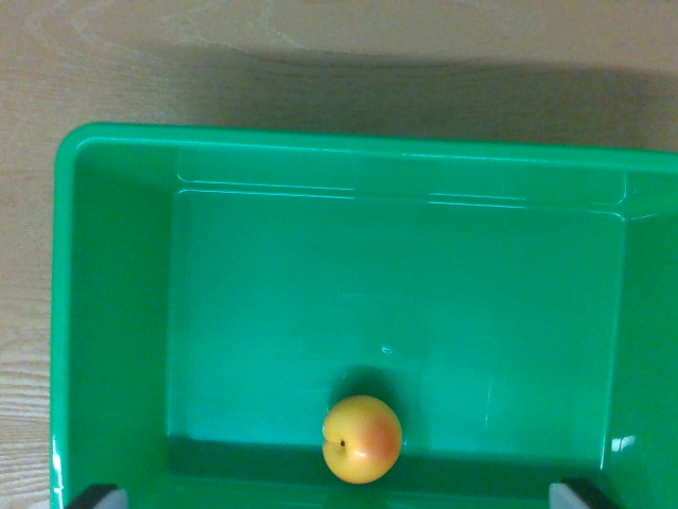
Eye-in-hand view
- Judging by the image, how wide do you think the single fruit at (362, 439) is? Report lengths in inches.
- Approximately 2.2 in
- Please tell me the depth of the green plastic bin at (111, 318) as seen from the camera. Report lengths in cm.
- Approximately 42.9 cm
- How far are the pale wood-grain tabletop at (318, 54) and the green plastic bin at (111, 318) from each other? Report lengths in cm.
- Approximately 24.3 cm
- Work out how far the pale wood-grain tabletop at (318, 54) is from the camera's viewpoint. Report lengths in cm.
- Approximately 49.0 cm
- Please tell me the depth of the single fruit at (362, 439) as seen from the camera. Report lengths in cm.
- Approximately 46.0 cm
